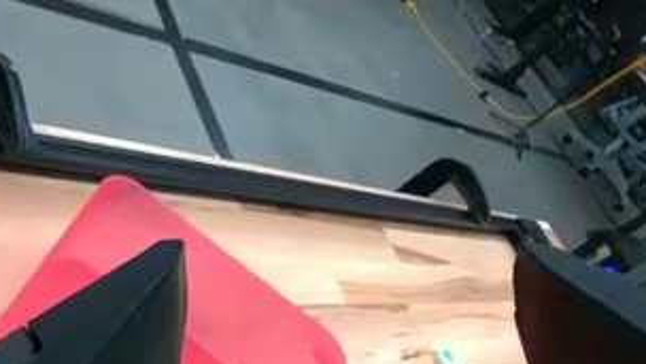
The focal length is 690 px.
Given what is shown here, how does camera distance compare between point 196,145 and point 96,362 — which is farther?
point 196,145

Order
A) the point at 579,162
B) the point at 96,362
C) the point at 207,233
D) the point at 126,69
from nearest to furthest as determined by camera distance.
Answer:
the point at 96,362 < the point at 207,233 < the point at 126,69 < the point at 579,162

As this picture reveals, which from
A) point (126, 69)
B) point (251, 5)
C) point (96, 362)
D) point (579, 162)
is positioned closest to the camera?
point (96, 362)

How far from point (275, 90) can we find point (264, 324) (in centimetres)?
201.8

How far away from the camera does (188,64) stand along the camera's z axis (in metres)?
2.11

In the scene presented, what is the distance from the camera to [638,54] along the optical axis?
3.58 m

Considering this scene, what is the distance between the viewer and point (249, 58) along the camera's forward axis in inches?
95.06

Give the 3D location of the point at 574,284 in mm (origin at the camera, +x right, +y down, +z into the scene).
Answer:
(32, 13, 91)

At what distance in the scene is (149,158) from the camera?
0.49 meters

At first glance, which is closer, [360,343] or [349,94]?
[360,343]

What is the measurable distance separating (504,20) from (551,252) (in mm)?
5084

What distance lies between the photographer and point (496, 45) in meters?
4.70

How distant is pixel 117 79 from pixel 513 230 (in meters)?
1.26

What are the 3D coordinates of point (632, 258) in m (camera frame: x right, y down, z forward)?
(1.132, 0.279, 2.595)

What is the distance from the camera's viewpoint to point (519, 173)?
3.66 meters

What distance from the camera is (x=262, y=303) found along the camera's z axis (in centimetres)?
42.1

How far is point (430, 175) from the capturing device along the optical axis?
0.87m

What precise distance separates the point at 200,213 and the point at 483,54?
4248 millimetres

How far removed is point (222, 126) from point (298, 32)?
935 mm

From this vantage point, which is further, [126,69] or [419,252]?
[126,69]

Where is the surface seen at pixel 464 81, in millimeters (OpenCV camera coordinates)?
(815, -583, 4023)

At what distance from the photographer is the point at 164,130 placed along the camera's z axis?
1847mm

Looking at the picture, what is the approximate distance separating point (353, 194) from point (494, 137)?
10.618 ft
